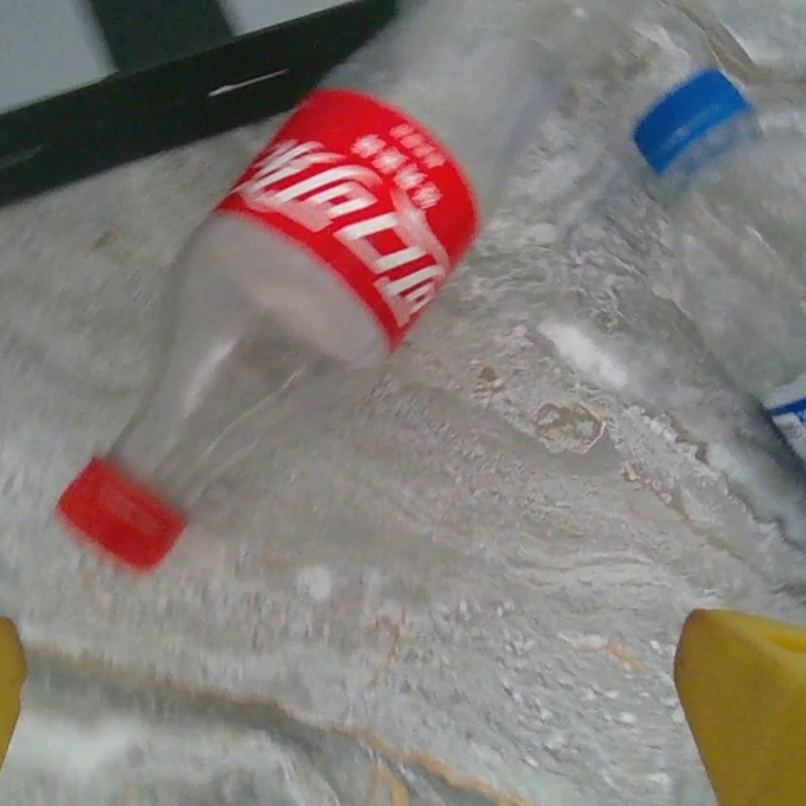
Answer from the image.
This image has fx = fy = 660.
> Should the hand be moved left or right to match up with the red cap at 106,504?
left
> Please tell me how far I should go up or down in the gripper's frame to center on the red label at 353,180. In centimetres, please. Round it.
up by 5 centimetres
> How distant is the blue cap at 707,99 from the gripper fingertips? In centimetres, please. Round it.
about 19 centimetres
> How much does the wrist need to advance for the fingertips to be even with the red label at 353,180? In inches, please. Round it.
about 4 inches
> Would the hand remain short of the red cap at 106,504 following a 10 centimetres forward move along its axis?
no
